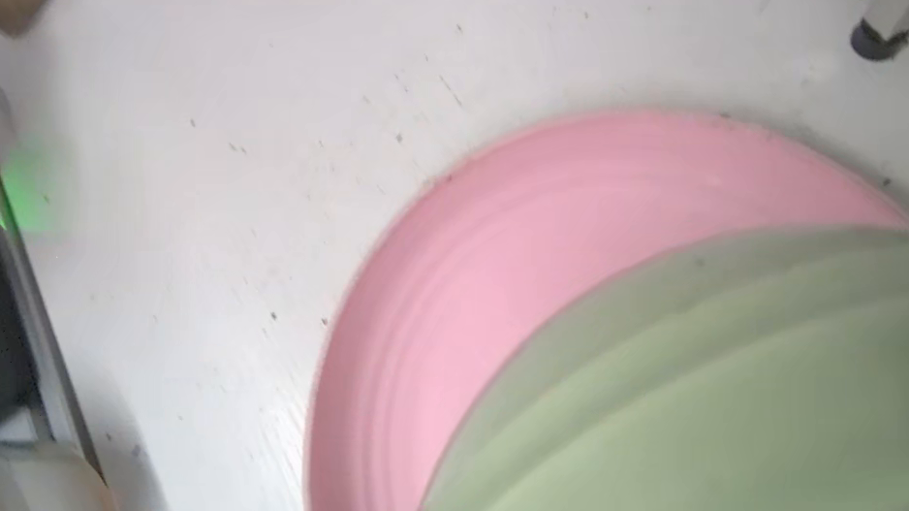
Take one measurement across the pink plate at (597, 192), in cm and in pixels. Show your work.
Actual span: about 17.6 cm
Opposite edges: (307, 452), (775, 134)
Span in the image = sqrt((775 - 307)^2 + (452 - 134)^2) = 566 px
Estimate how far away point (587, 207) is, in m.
0.227
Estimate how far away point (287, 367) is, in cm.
27.1
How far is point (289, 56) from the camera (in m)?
0.313
